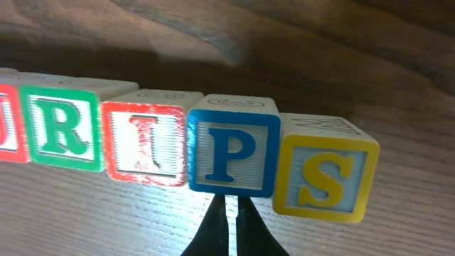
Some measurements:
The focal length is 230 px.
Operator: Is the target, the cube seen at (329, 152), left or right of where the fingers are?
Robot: right
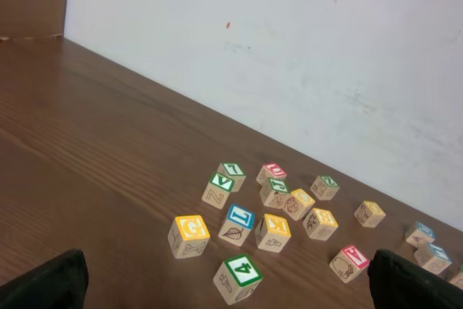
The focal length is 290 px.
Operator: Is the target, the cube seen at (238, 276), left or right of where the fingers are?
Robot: right
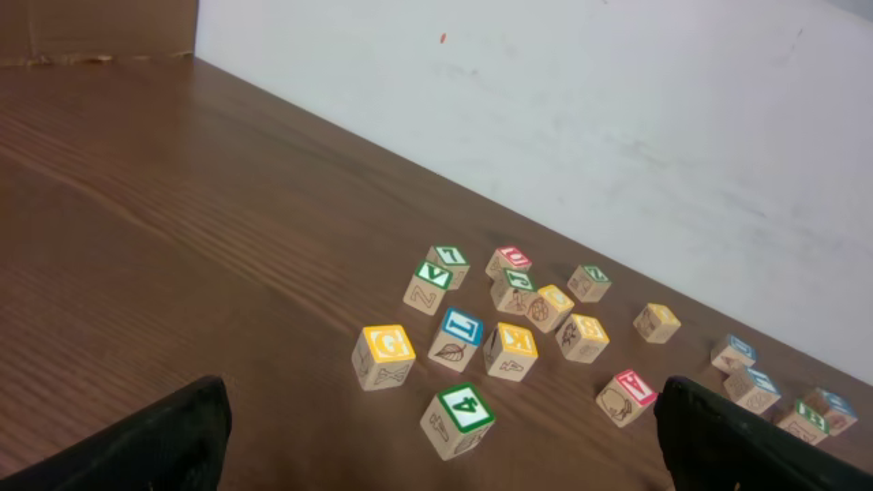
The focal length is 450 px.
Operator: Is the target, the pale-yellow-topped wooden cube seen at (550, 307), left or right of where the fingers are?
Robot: right
